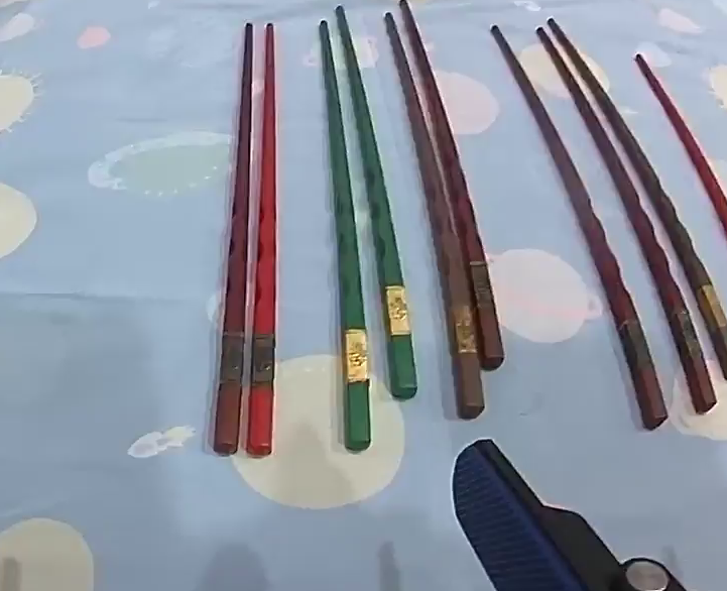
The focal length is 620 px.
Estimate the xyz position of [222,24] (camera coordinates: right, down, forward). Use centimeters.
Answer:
(-7.3, -15.2, 31.8)

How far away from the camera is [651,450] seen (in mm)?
190

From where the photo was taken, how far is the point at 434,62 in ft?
1.006

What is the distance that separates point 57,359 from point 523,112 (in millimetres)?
234

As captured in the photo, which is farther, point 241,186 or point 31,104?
point 31,104

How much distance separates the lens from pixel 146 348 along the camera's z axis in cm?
19.5

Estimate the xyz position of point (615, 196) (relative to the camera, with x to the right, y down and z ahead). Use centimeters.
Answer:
(11.5, -4.2, 26.0)

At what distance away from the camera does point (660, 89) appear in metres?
0.315

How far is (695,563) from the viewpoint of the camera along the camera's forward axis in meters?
0.167

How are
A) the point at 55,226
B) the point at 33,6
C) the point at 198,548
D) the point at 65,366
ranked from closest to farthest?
1. the point at 198,548
2. the point at 65,366
3. the point at 55,226
4. the point at 33,6

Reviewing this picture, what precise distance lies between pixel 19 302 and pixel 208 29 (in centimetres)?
19.3

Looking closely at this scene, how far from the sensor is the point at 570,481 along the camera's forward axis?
182mm

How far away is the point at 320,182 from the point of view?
0.247 m

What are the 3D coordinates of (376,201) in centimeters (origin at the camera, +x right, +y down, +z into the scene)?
(0.6, -3.6, 24.0)

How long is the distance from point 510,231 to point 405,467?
0.347ft

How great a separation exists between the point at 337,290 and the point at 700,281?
0.151 metres

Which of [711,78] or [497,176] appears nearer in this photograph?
[497,176]

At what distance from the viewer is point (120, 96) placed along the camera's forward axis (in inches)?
10.74

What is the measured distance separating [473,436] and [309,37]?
22.7 cm

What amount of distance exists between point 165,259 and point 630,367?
174 mm

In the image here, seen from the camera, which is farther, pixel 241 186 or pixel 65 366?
pixel 241 186

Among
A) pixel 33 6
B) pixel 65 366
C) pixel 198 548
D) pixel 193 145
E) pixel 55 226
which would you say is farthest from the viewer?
pixel 33 6

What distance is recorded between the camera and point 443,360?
0.669ft
